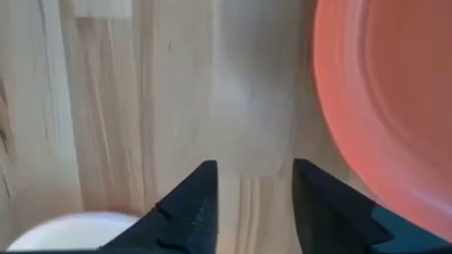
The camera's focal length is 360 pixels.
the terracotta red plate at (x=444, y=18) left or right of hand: Right
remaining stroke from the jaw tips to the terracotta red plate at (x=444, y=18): 75 mm
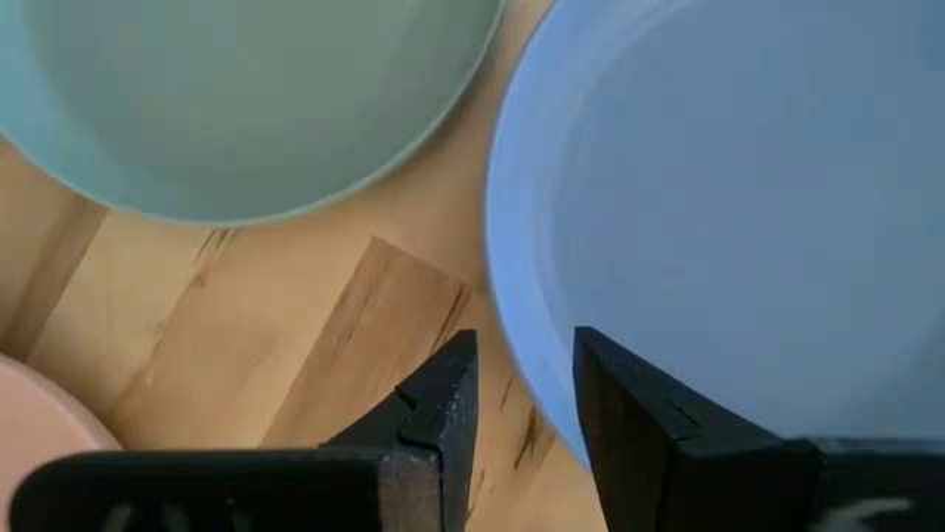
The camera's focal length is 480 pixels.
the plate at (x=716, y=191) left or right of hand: Right
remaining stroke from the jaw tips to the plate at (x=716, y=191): 66 mm
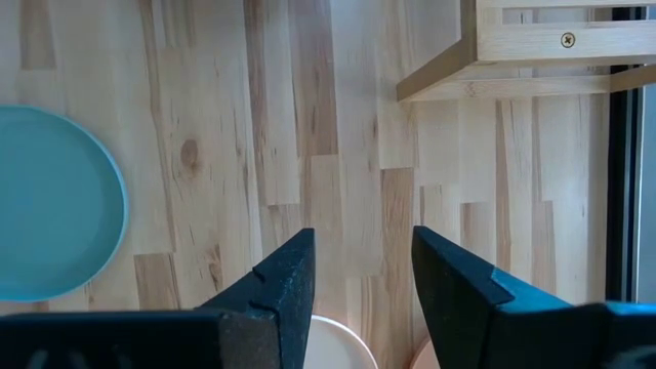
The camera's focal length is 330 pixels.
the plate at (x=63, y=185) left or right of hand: Left
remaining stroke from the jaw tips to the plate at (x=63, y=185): 210 mm
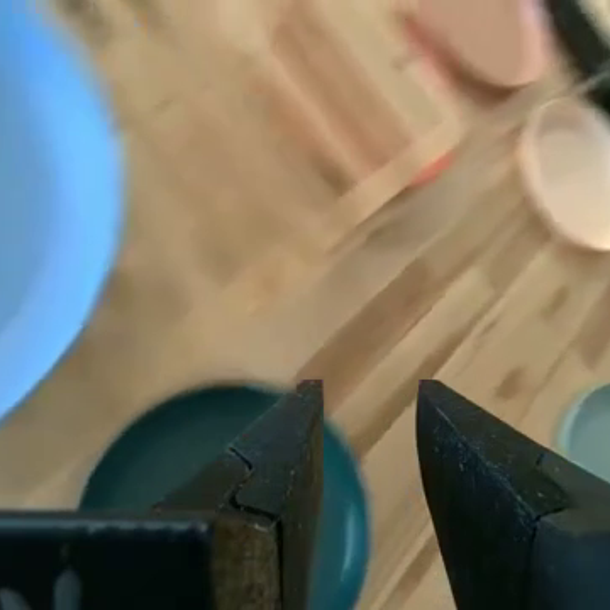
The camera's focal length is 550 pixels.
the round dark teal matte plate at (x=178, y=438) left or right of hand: Left
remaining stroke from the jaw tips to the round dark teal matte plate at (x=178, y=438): 217 mm
